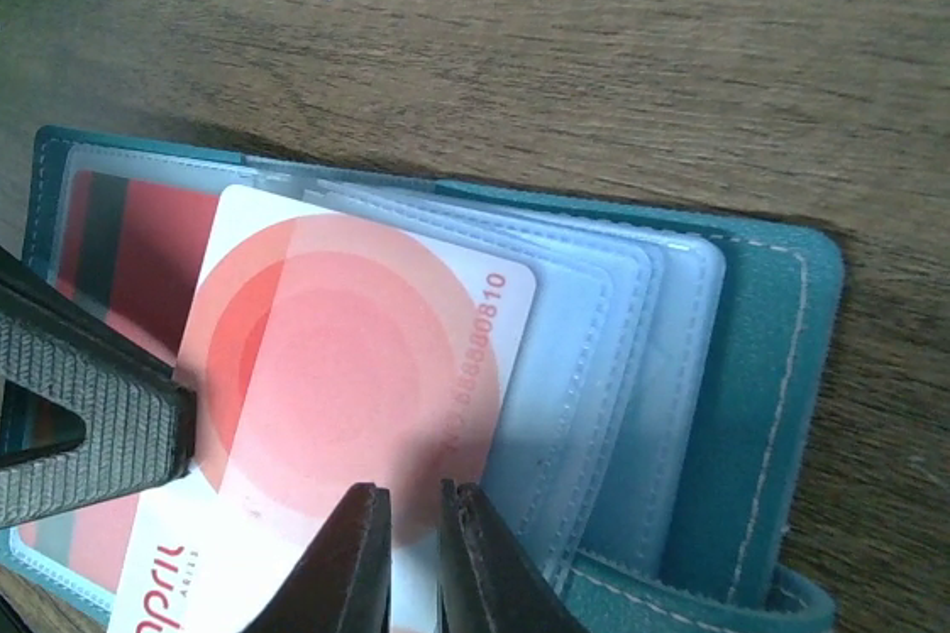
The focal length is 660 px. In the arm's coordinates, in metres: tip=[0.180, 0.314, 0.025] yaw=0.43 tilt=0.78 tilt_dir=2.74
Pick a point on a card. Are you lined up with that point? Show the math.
Card: pixel (349, 349)
Where the gripper would land if lowered vertically: (420, 522)
Gap right in the picture ≈ -0.010 m
Gap up in the picture ≈ 0.026 m
Picture right, in the arm's axes = (cos(yaw), sin(yaw)) = (cos(0.43), sin(0.43)) = (0.909, 0.417)
Picture up, in the arm's axes = (-sin(yaw), cos(yaw)) = (-0.417, 0.909)
Move = gap right * picture right + gap up * picture up = -0.010 * (0.909, 0.417) + 0.026 * (-0.417, 0.909) = (-0.020, 0.019) m
Target = tip + move = (0.180, 0.314) + (-0.020, 0.019) = (0.160, 0.333) m
Distance to move = sqrt((-0.020)^2 + 0.019^2) = 0.028 m
Lined up (within 0.02 m)? 0.028 >= 0.02, so no
